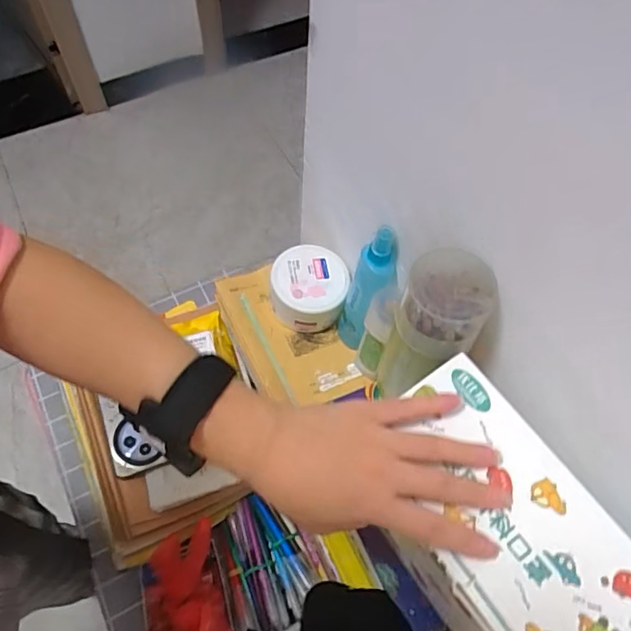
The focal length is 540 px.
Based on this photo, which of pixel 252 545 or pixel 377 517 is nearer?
pixel 377 517

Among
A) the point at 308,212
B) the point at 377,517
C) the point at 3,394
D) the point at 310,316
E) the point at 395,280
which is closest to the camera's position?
the point at 377,517

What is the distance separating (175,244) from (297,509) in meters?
1.40

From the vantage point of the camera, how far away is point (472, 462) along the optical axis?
0.35m

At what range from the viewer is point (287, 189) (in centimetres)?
164.1

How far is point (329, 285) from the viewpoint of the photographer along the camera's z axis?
2.091 ft

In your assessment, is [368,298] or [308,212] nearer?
[368,298]

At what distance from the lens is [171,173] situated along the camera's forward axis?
1.61m

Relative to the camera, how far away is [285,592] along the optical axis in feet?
2.16

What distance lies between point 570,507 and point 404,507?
0.11 metres

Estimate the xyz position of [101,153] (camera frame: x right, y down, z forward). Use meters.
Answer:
(-0.672, -0.513, 1.647)

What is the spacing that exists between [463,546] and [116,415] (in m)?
0.48

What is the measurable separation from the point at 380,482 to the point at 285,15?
1.95 metres

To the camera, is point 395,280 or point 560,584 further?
point 395,280

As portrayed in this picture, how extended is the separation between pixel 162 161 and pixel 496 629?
5.076ft

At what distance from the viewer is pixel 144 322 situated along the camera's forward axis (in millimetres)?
335

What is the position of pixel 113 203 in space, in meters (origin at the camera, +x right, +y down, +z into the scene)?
(-0.614, -0.346, 1.605)

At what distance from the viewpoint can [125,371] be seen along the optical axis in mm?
318

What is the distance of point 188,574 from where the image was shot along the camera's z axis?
2.018ft

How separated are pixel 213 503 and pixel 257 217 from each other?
3.635 ft

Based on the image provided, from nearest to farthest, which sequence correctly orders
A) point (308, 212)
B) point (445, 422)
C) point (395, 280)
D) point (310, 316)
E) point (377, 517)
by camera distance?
point (377, 517)
point (445, 422)
point (395, 280)
point (310, 316)
point (308, 212)

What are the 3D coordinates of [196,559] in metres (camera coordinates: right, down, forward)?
(-0.136, 0.273, 0.621)

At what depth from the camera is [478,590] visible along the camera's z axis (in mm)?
331
